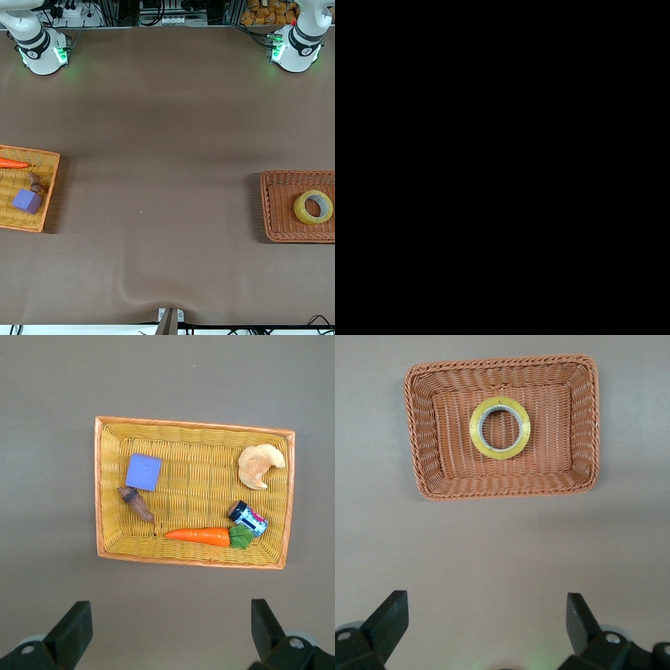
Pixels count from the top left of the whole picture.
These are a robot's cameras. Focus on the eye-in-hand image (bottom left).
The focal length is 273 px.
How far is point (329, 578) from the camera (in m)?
0.632
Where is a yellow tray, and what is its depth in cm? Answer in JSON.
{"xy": [104, 489], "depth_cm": 55.0}
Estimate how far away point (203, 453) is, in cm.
58.9
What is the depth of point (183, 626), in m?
0.647
